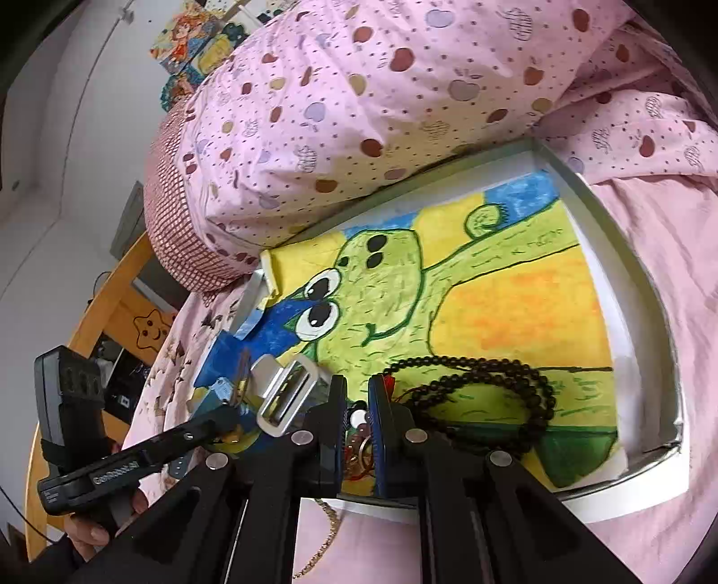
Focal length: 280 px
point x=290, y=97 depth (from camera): 17.6 cm.
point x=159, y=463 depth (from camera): 10.3 cm.
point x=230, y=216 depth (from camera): 24.9 cm.
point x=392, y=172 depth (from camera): 21.2 cm.
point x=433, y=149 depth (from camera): 18.3 cm.
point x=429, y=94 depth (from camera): 12.8 cm.
